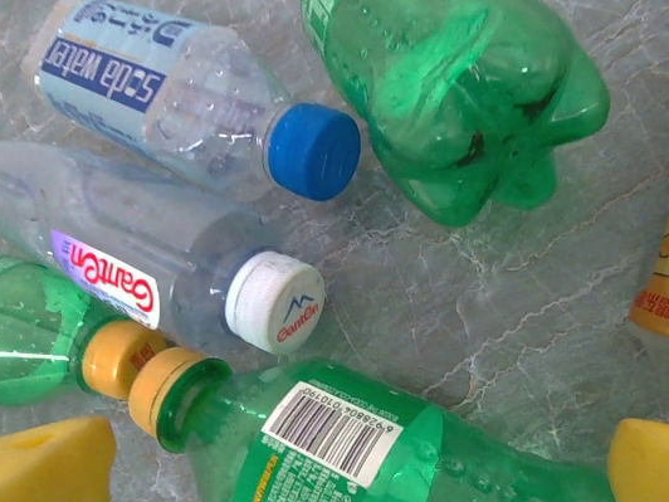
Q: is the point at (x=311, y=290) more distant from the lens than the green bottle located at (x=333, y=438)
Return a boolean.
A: True
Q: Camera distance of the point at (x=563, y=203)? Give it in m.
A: 0.161 m.
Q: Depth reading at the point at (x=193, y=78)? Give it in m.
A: 0.177 m.
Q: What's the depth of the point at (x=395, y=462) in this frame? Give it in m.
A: 0.110 m.
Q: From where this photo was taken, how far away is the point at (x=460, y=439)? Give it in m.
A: 0.115 m.
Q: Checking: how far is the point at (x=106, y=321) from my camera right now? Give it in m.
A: 0.198 m.
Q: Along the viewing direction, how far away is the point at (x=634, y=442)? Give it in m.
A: 0.083 m.
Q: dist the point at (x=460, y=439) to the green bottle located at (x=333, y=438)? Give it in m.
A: 0.030 m.
